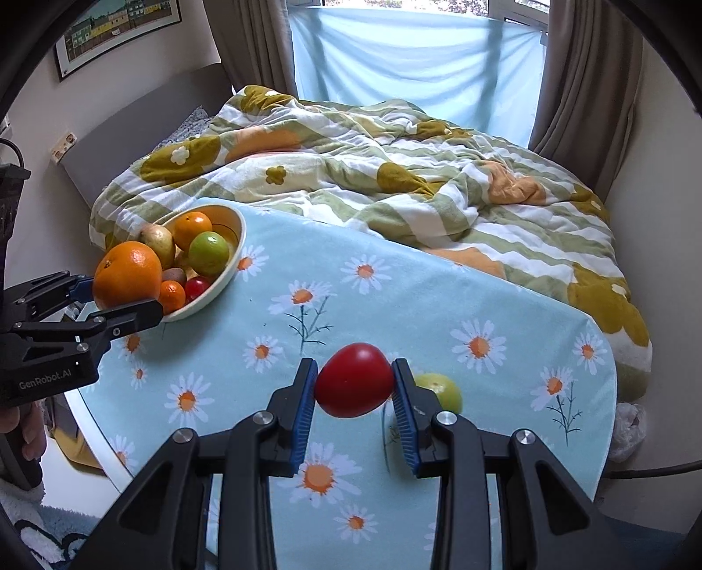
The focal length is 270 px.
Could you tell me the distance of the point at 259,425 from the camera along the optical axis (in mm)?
70

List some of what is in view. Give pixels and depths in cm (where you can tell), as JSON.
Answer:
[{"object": "table", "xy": [439, 307], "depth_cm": 27.1}, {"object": "red tomato", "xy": [354, 380], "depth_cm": 10.1}, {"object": "loose green fruit", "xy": [443, 390]}]

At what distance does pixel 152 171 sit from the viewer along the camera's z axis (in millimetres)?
707

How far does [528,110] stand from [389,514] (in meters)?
1.551

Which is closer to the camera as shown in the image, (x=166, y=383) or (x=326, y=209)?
(x=166, y=383)

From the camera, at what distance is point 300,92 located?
3.937ft

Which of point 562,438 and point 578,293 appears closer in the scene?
point 562,438

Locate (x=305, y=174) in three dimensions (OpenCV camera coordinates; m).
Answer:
(-0.128, -0.353, 0.694)

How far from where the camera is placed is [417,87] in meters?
1.028

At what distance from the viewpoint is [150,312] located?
0.435 ft

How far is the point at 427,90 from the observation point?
1.023m

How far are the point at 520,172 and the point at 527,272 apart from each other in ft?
1.739

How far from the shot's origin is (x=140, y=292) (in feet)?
0.424

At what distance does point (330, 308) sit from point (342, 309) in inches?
0.49

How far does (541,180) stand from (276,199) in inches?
32.98

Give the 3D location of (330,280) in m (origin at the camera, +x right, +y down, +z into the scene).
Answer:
(-0.023, -0.021, 0.298)

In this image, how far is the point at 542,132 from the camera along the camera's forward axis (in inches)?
32.50

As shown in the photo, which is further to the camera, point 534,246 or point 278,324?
point 534,246
